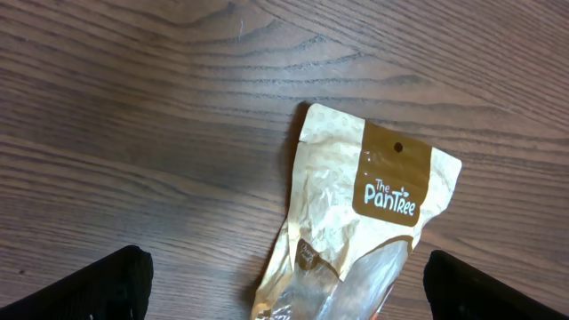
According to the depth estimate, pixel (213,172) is 0.212 metres from the camera.
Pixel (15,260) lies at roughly 0.201 metres from the camera.
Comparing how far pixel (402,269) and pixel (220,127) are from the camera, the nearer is pixel (220,127).
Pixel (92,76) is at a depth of 0.182 metres.
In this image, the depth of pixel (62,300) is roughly 0.062 metres.
